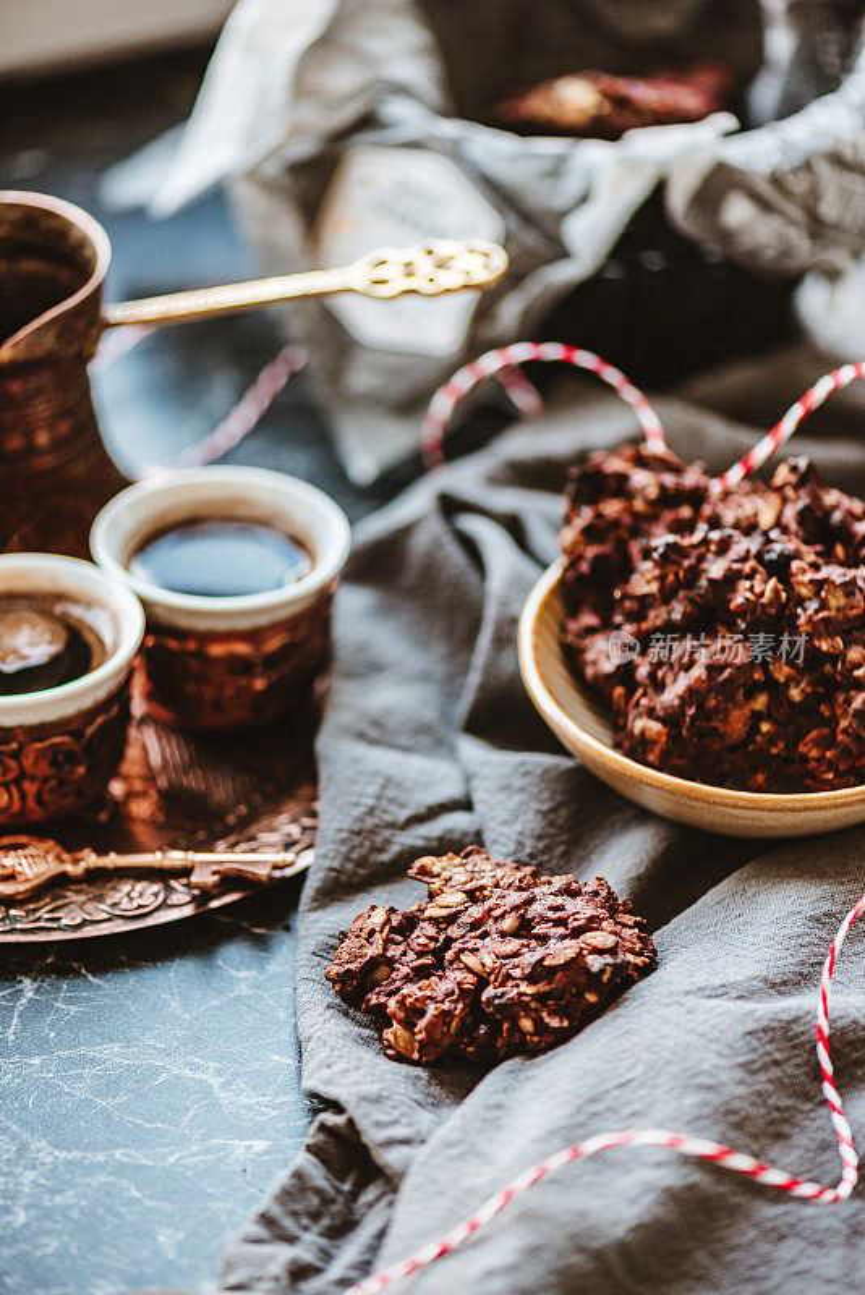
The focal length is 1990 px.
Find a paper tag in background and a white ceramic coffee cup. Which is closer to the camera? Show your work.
Paper tag in background: at (402, 222), depth ~ 61.6 cm
White ceramic coffee cup: at (240, 628), depth ~ 50.4 cm
Comparison: 50.4 < 61.6
Answer: white ceramic coffee cup
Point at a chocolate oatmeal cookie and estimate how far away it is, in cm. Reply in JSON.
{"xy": [488, 960], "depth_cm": 45.0}
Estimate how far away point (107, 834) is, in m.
0.50
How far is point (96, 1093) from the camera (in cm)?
45.1
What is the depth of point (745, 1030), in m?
0.43
